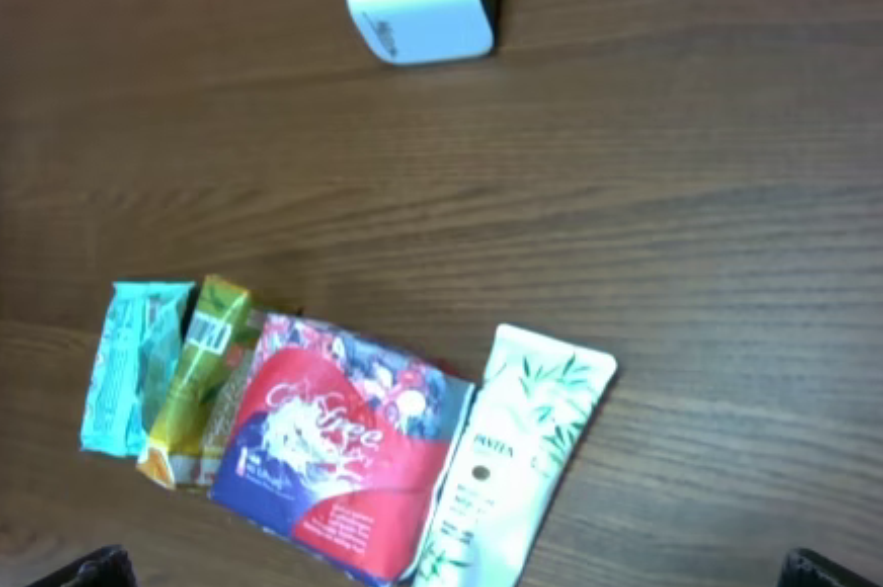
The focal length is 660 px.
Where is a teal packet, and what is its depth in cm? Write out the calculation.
Pixel: (140, 345)
Opposite edges: (113, 454), (154, 283)
Size in the image = sqrt((154 - 113)^2 + (454 - 283)^2) = 176 px
True size: about 12.7 cm
Distance from the camera = focal length * true size / size in the image = 660 * 12.7 / 176 = 47.6 cm
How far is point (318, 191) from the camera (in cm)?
46.9
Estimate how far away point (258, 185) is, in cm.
49.3
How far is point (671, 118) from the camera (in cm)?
37.9
